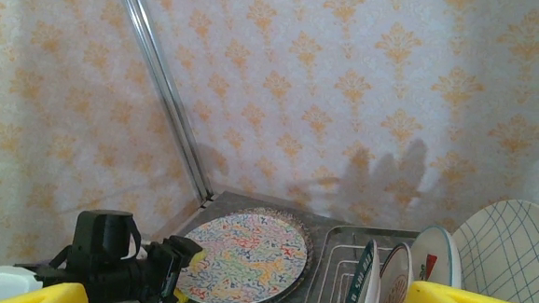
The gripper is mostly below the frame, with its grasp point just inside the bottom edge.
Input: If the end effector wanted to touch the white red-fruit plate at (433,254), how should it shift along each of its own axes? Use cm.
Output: 21.6 cm to the right; 20.3 cm down; 25.9 cm forward.
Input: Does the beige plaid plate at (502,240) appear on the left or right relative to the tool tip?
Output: Right.
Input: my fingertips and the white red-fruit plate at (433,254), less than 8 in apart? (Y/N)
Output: N
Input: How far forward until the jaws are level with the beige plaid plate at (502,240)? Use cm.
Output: Approx. 24.4 cm.
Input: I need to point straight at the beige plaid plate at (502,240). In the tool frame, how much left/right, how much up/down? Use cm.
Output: 27.6 cm to the right; 17.2 cm down.
